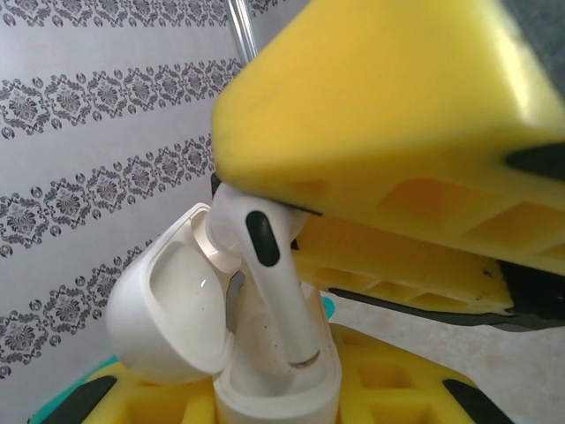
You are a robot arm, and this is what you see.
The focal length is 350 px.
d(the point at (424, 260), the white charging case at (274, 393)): 0.038 m.
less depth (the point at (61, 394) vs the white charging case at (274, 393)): The white charging case at (274, 393).
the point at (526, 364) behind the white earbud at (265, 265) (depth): 0.375 m.
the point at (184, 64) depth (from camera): 0.642 m.
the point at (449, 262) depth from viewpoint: 0.069 m.
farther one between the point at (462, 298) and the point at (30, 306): The point at (30, 306).
